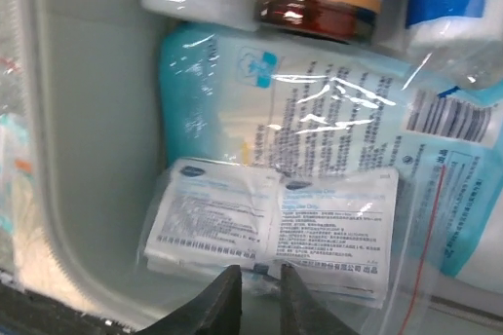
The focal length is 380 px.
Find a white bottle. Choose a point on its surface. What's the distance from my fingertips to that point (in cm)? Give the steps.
Where the fingertips would meet: pixel (261, 273), depth ~ 14.9 cm
White bottle: pixel (224, 9), depth ~ 13.9 cm
Forward = object depth - fingertip depth = 13.9 - 14.9 = -1.0 cm
Right of the fingertips ~ -1.3 cm
Down from the fingertips ~ -9.8 cm
Distance = sqrt(forward**2 + right**2 + down**2) = sqrt((-1.0)**2 + (-1.3)**2 + (-9.8)**2) = 9.9 cm
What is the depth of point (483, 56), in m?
0.134
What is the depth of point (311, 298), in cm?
10.6
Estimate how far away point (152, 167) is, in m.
0.190
